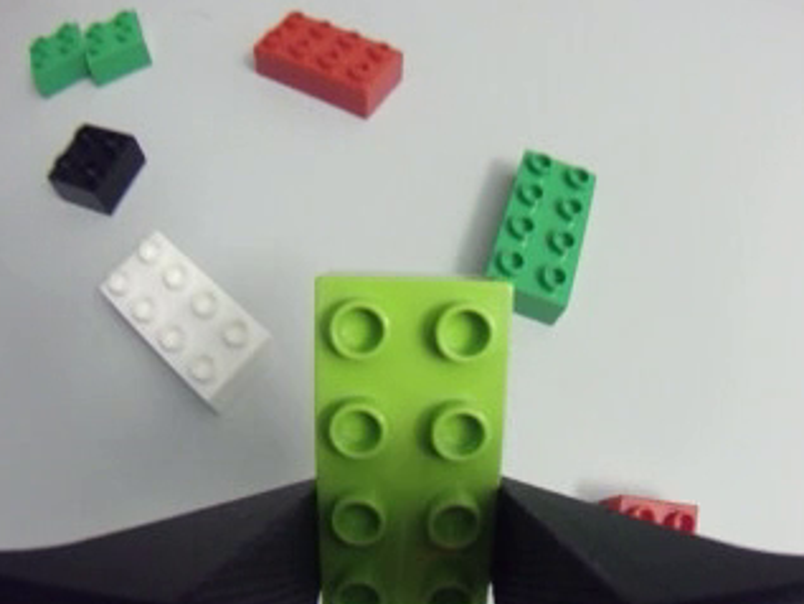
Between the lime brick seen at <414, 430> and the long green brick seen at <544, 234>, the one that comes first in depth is the lime brick.
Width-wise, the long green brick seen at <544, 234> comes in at 31 millimeters.
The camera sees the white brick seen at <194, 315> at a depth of 187 millimeters.
